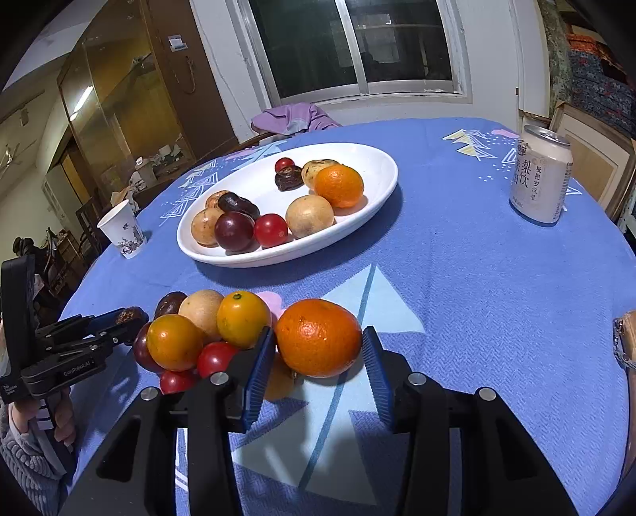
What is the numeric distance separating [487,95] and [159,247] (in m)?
1.48

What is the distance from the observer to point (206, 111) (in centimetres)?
103.4

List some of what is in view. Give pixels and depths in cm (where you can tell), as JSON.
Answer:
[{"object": "drink can", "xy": [540, 178]}, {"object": "paper cup", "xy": [123, 230], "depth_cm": 29.3}, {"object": "white oval dish", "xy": [381, 186]}]

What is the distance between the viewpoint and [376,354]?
0.10m

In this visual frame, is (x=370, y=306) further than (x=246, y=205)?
No

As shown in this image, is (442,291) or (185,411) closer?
(185,411)

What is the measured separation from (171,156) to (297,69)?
0.98 meters

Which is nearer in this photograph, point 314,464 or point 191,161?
point 314,464

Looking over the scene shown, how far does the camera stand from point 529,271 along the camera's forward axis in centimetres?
14.1

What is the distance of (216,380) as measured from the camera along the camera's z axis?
7.3 centimetres

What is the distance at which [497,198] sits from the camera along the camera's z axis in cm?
21.0

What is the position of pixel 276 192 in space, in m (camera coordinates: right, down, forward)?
(-0.057, -0.105, 0.311)

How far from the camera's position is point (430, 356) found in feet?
0.41

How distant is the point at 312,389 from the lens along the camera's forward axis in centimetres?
13.1

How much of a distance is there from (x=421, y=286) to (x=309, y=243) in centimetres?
8.5

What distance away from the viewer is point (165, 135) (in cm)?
103.7

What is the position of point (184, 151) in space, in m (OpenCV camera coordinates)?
(-0.741, -0.657, 1.072)

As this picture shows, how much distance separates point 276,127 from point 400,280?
1.09m
